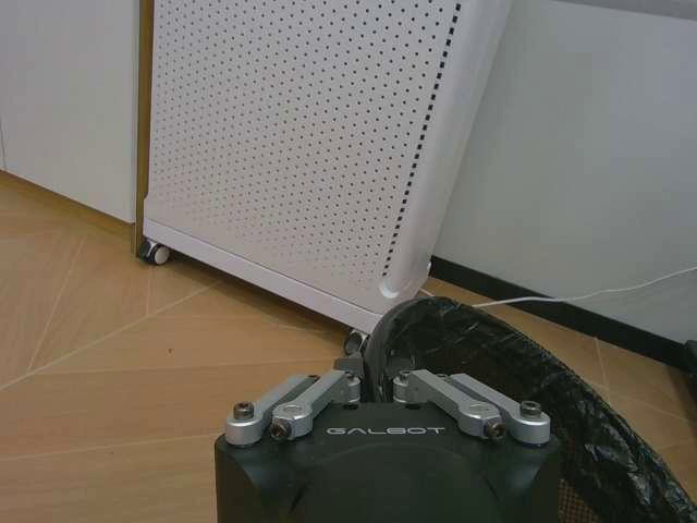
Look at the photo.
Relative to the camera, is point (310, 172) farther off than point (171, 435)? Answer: yes
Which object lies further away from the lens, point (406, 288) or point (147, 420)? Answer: point (406, 288)
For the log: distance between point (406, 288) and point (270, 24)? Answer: approx. 19.1 inches
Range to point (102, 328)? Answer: approx. 27.2 inches
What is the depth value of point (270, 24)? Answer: approx. 25.6 inches
